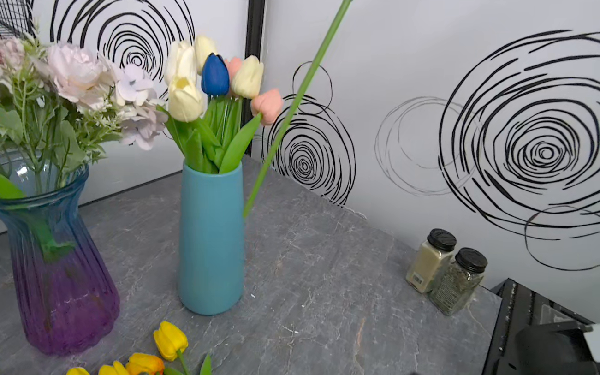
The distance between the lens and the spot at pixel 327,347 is 0.439 m.
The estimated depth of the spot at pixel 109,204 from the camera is 0.613 m.
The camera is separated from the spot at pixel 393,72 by 0.658 m.
